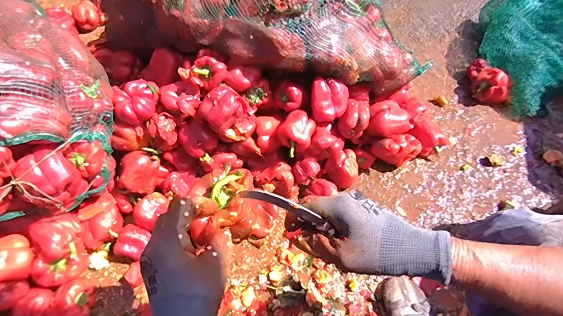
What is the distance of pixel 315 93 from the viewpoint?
73.9 centimetres

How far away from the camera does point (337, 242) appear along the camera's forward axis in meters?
0.308

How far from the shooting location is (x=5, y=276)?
650mm

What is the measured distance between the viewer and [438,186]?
2.728 feet

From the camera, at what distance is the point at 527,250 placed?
0.937 ft

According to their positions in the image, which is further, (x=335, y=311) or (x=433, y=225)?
(x=433, y=225)

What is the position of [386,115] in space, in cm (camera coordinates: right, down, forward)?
(24.6, -9.8, 75.8)

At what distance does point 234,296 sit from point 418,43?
964 millimetres

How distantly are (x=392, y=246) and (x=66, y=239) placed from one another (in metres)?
0.662

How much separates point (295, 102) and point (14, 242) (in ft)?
2.182

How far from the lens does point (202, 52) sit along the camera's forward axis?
29.05 inches

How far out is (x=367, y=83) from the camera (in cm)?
81.7

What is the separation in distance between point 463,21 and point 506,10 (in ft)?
0.544

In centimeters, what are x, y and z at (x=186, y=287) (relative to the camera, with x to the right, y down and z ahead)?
(-8.4, 11.4, 28.6)

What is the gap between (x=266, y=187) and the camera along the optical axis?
2.642 ft

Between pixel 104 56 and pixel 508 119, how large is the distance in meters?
1.207

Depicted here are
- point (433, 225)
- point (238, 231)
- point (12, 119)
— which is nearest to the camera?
point (238, 231)

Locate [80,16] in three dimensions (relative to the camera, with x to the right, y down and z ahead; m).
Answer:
(-0.724, -0.508, 1.170)

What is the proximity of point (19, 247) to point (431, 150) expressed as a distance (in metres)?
0.971

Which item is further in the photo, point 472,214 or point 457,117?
point 457,117

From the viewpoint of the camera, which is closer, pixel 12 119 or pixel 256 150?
pixel 12 119

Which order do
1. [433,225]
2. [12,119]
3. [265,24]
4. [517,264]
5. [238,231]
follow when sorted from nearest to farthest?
[517,264]
[238,231]
[12,119]
[265,24]
[433,225]

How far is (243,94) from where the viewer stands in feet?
2.468
